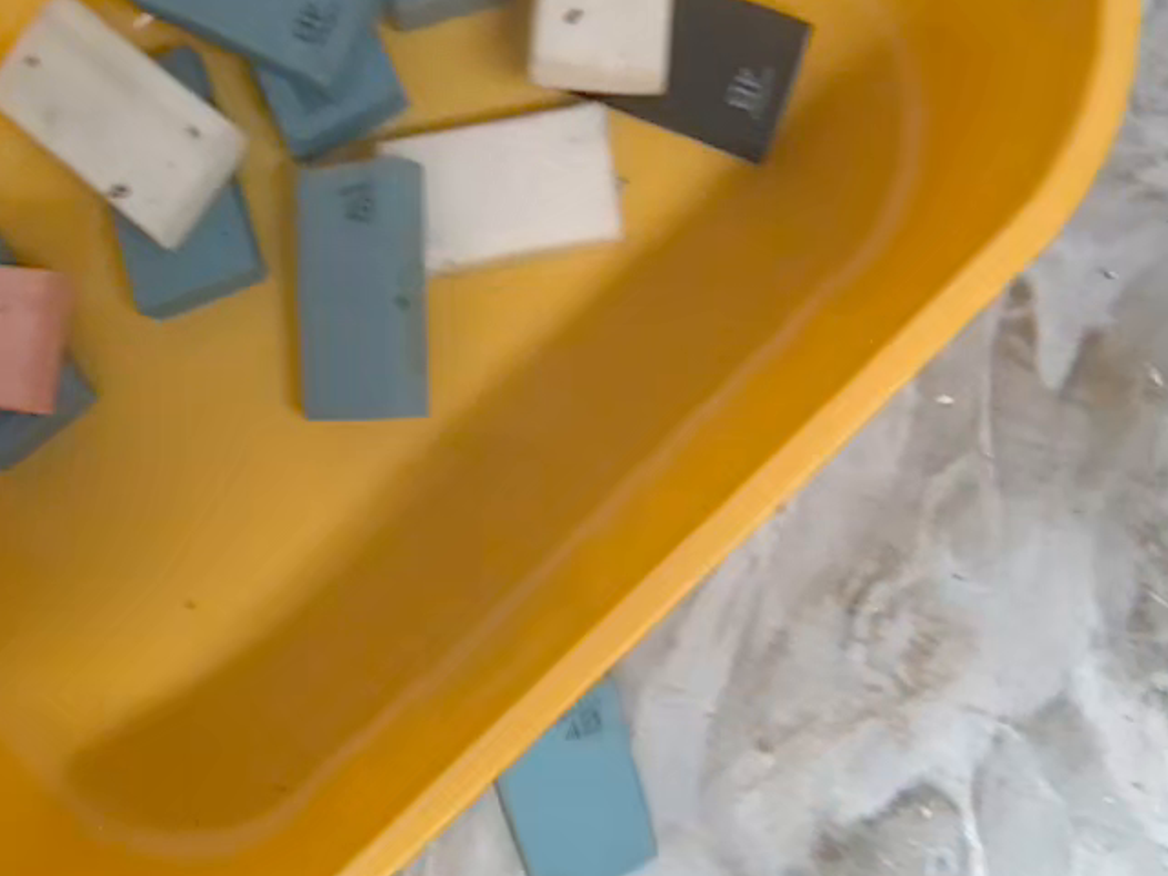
Question: Within the frame, could more equal-width items be lined up side by side to the right of the blue-grey eraser located at x=365, y=351 than to its left?
A: no B: yes
Answer: B

Question: To slide the white eraser located at x=86, y=93 toward the centre of the photo, which side of it should you push on, left or right?
A: left B: right
Answer: A

Question: If the items were listed from top to bottom as they appear in the image, would the white eraser located at x=86, y=93 come after the blue-grey eraser located at x=365, y=351?
A: yes B: no
Answer: B

Question: Reading the image from its top edge downward, does the white eraser located at x=86, y=93 come after the blue-grey eraser located at x=365, y=351?
A: yes B: no
Answer: B

Question: Would the left arm have the shorter reach to the blue-grey eraser located at x=365, y=351, if arms stood at the photo's left and right edges?
A: no B: yes
Answer: B

Question: If a cover slid in from the right edge of the image, would the white eraser located at x=86, y=93 be hidden before or after the blue eraser located at x=572, y=785?
A: before B: after
Answer: B

